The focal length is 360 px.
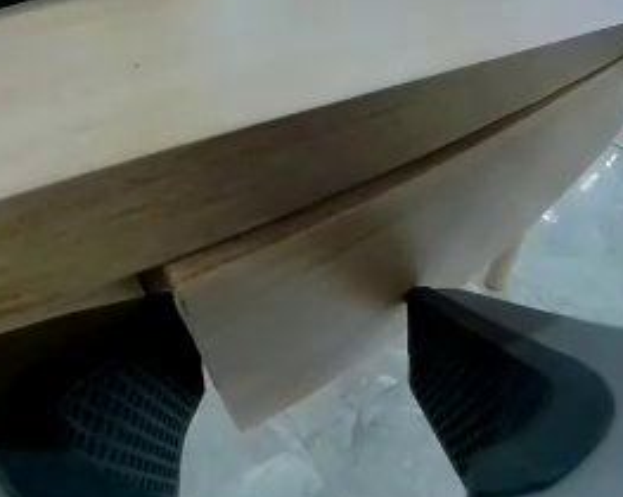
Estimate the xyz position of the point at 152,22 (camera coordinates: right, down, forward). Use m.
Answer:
(-0.029, -0.037, 0.050)

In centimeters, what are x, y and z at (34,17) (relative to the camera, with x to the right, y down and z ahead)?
(-5.8, -4.2, 5.1)

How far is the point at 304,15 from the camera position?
5.6 cm

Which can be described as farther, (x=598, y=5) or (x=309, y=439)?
(x=309, y=439)

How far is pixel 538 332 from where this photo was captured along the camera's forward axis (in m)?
0.077

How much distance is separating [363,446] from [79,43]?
47.6cm

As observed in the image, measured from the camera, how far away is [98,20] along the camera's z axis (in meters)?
0.050

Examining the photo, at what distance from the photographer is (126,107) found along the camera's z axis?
0.115 ft

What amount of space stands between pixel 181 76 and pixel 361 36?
3.1cm

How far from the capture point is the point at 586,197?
693mm

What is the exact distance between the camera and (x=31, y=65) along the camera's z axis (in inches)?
1.60

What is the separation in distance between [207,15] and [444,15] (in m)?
0.051

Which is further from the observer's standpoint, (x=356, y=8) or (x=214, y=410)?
(x=214, y=410)

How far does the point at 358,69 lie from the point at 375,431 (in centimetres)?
47.0

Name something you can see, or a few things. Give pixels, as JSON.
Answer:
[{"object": "drawer", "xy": [455, 195]}]

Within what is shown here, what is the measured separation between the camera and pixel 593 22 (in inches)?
3.26

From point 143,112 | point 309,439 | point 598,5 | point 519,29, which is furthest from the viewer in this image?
point 309,439

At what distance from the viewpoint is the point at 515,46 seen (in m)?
0.064
